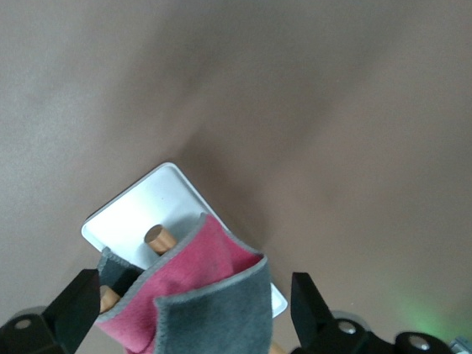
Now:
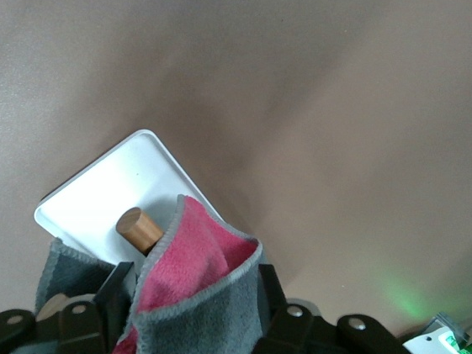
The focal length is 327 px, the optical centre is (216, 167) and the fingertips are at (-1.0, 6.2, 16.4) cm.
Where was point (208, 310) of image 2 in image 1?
[212, 301]
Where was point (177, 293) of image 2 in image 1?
[186, 285]
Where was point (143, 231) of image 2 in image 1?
[163, 242]
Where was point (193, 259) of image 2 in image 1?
[200, 262]
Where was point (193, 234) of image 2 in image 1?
[205, 243]
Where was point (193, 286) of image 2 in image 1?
[199, 281]
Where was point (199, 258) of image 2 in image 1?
[207, 262]
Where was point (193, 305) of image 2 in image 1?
[199, 295]
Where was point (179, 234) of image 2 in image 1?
[193, 242]
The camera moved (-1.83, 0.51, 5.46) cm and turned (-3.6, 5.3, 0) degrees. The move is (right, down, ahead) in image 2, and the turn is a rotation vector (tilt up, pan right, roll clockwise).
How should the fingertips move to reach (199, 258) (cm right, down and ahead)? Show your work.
In image 1: (207, 262)
Lens distortion: small
With the camera's turn undone = (207, 262) rotated by (3.6, -5.3, 0) degrees = (177, 241)
Shift in x = 177 - 199 = -22 px
Pixels from centre = 177 - 216 = -39 px
Depth = (focal length × move right - pixels from centre × move ahead) / shift = (327 × (-1.83) - (-39) × 5.46) / (-22) = (-598.41 - (-212.94)) / (-22) = -385.47 / (-22) = 17.5 cm
Right of the camera = (x - centre x) × depth / focal length = (199 - 216) × 17.5 / 327 = -0.9 cm
Down from the camera = (y - centre y) × depth / focal length = (258 - 167) × 17.5 / 327 = 4.9 cm
From the fingertips = (right, down, depth) - fingertips = (-0.9, 4.9, 17.5) - (-1.0, 6.2, 16.4) = (0.1, -1.3, 1.1) cm
Between the fingers? maybe
